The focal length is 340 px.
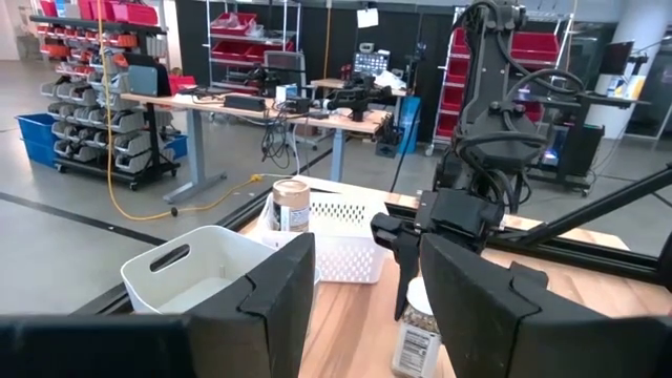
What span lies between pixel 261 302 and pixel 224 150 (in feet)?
13.443

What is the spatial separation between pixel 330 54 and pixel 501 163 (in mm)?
4745

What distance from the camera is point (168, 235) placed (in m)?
2.211

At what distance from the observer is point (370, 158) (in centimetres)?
388.6

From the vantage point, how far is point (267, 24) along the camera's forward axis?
188.21 inches

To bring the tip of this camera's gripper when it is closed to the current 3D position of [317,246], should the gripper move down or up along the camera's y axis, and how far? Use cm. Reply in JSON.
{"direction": "down", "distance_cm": 5.6}

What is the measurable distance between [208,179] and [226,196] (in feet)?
1.046

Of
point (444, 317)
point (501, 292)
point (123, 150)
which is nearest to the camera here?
point (501, 292)

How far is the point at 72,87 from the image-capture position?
8.793 feet

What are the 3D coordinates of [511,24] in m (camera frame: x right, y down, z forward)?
(0.231, -0.224, 0.450)

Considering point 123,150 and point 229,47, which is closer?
point 123,150

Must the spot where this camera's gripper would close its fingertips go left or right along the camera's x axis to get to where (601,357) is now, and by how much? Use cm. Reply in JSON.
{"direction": "right", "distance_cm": 2.2}

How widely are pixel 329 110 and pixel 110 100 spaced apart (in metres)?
1.674

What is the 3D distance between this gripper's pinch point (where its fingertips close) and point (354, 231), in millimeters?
512

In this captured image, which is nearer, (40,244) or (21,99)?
(40,244)

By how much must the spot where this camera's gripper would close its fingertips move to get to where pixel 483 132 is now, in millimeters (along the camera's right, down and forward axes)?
(133, -78, 226)

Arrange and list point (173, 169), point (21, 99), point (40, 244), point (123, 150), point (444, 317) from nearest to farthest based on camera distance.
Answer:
point (444, 317), point (40, 244), point (123, 150), point (173, 169), point (21, 99)

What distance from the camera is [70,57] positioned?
2.703 meters

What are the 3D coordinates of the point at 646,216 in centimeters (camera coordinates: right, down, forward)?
(283.3, 22.8, 309.8)

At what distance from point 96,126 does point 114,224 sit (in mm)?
935

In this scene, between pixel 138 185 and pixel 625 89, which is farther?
pixel 625 89

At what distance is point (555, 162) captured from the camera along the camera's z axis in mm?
3659

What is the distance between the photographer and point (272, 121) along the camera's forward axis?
215.9 cm

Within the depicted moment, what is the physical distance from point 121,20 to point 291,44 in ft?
8.849

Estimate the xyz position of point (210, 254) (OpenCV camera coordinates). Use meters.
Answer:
(-0.179, 0.087, 0.474)

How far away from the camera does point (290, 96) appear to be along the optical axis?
7.593 ft

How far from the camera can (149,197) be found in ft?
8.803
